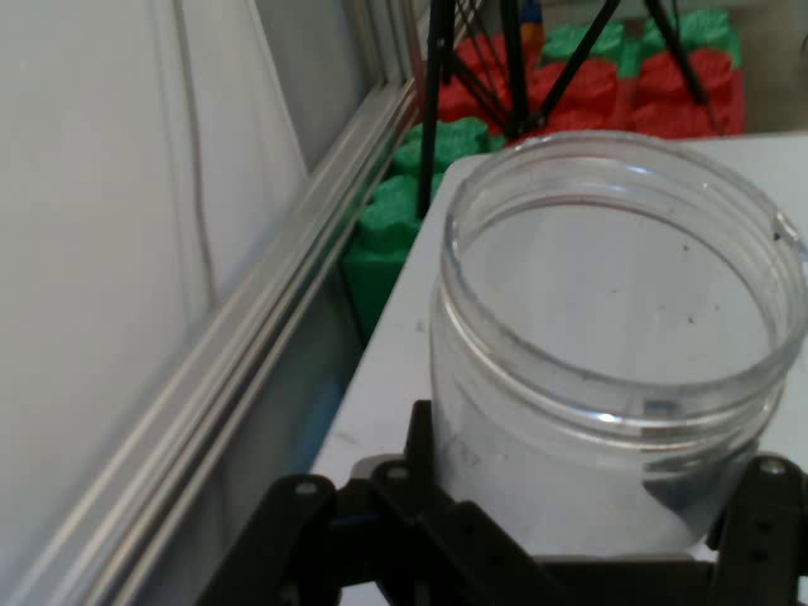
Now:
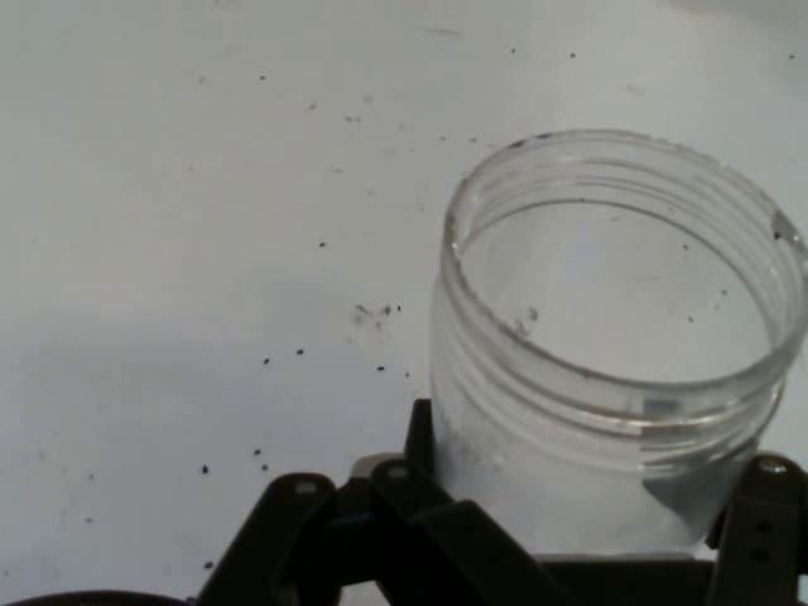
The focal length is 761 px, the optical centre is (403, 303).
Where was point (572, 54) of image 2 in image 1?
out of view
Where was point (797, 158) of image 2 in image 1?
out of view
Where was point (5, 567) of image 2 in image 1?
out of view
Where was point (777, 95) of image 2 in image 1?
out of view
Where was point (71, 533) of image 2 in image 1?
out of view
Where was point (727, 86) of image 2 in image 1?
out of view
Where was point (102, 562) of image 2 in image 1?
out of view
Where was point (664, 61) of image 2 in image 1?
out of view
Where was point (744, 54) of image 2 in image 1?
out of view
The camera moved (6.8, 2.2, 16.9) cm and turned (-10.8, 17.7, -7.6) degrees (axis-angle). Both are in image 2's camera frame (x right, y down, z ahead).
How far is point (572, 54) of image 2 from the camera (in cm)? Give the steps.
Same point in image 1: out of view, so can't triangulate
Depth: about 52.7 cm
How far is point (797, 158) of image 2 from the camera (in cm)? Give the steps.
Same point in image 1: out of view, so can't triangulate
Depth: about 47.0 cm
